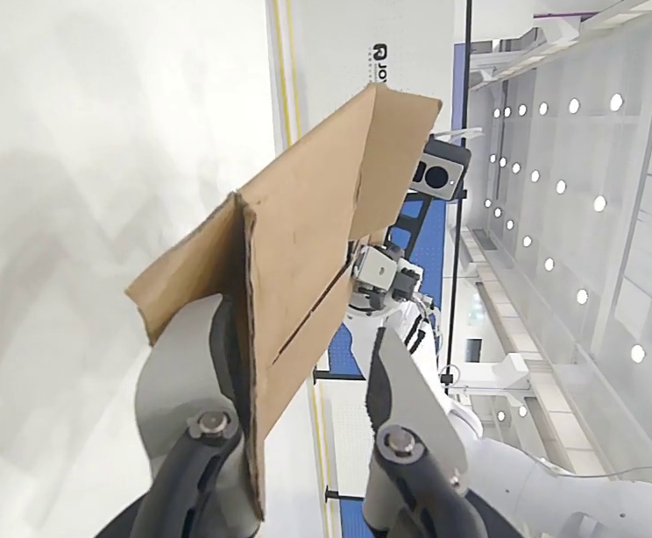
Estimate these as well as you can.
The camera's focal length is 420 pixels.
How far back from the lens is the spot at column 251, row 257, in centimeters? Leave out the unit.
12
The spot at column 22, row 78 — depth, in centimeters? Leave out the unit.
21
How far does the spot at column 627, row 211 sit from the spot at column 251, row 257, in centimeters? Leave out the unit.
611
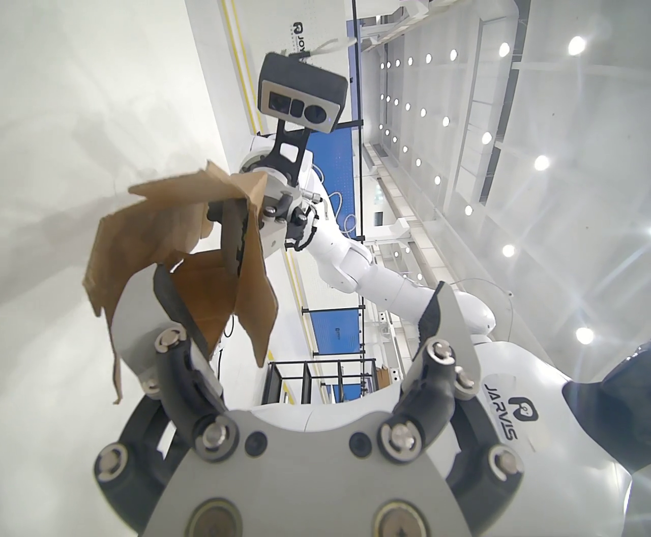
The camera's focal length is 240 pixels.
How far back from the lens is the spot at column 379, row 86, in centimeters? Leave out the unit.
621
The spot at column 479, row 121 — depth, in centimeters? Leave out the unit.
418
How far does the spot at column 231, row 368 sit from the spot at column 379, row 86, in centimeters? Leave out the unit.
752
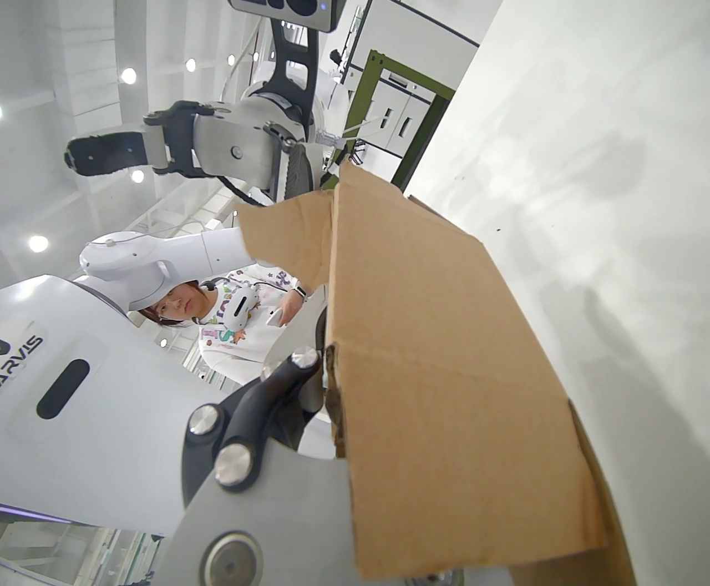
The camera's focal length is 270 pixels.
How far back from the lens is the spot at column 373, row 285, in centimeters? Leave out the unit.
8
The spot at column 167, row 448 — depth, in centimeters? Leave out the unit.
33
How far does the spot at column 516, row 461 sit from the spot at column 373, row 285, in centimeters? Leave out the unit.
6
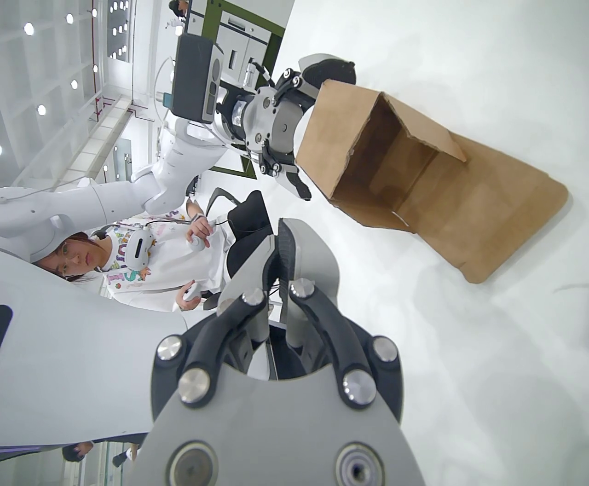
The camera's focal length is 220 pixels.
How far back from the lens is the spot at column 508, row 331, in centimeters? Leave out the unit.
13
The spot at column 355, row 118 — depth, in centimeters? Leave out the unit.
15
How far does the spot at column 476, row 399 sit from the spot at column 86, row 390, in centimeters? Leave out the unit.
45
